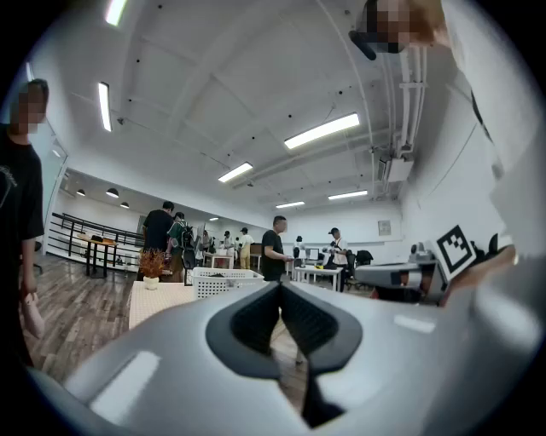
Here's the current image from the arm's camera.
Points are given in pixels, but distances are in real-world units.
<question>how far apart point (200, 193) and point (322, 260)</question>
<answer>509 cm</answer>
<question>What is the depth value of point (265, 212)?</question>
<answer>601 cm</answer>
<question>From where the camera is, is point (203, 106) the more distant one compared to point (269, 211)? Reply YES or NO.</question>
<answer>NO</answer>
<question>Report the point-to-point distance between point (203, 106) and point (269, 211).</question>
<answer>483 cm</answer>
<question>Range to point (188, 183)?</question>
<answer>350 cm</answer>
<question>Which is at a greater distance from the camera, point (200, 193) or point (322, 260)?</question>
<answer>point (322, 260)</answer>
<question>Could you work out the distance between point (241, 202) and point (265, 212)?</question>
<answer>135 cm</answer>
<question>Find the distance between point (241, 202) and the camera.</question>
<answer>509 cm</answer>
